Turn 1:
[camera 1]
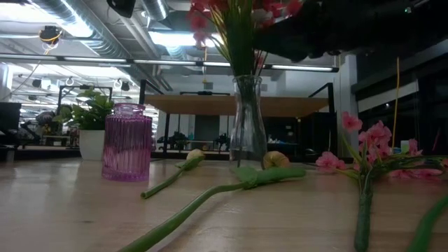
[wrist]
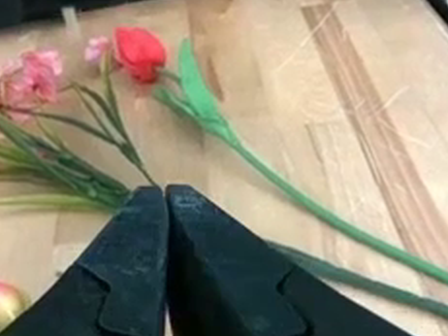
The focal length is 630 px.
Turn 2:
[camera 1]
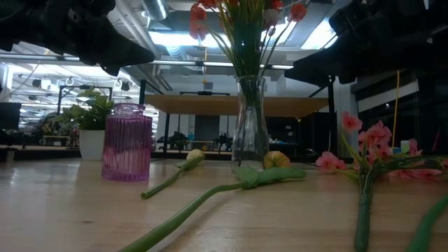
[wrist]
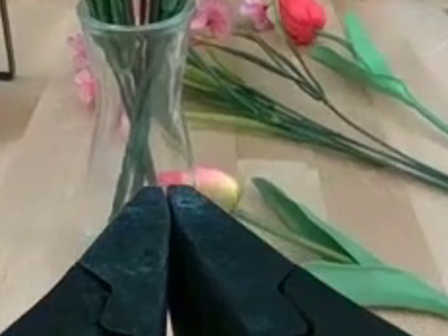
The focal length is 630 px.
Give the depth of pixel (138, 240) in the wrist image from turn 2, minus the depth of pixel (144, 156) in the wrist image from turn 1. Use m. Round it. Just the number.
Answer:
-0.34
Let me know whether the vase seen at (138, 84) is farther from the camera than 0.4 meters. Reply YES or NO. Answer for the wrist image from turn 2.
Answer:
NO
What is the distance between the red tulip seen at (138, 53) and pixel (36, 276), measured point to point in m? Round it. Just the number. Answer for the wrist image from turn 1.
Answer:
0.19
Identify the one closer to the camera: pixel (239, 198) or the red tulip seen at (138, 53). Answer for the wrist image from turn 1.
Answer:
pixel (239, 198)
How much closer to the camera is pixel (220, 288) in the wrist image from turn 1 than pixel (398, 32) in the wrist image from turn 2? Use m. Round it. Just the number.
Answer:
0.49
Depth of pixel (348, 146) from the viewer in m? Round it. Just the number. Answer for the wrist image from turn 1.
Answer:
0.41
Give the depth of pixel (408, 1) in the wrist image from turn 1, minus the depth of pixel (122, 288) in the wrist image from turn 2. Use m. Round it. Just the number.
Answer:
0.47
